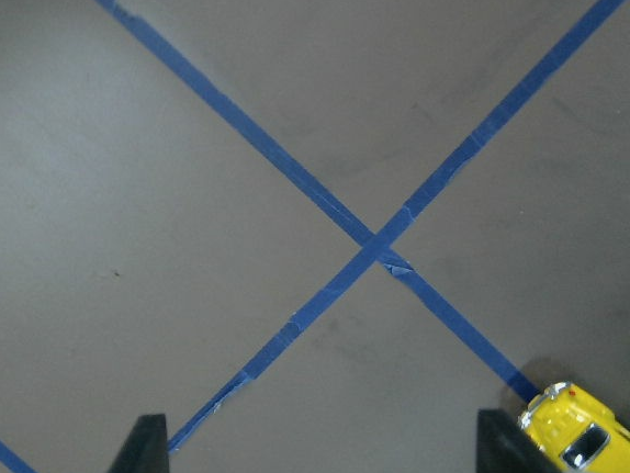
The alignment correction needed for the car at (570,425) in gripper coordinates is 13.9 centimeters right and 4.9 centimeters down.
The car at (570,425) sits 17.9 centimeters from the gripper's fingertips.
